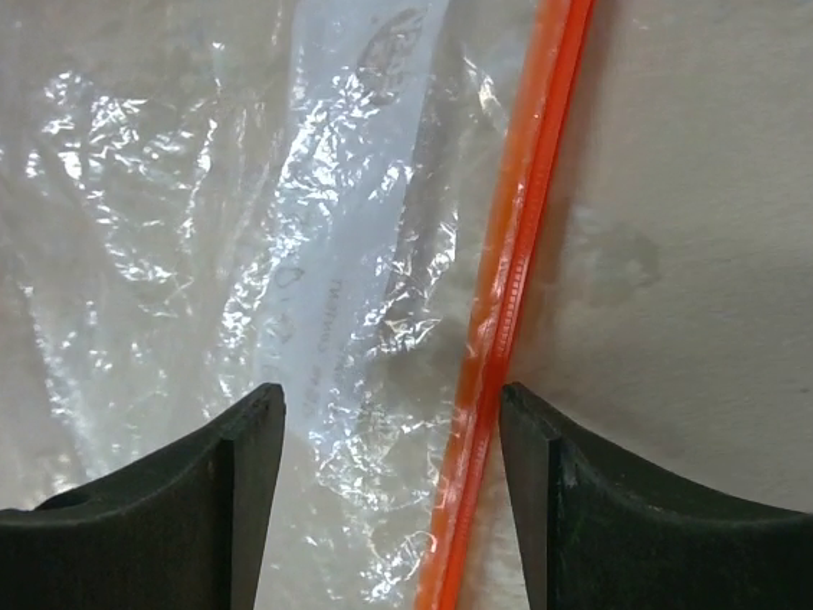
claw tip to the orange zipper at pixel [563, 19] distance	10.3 cm
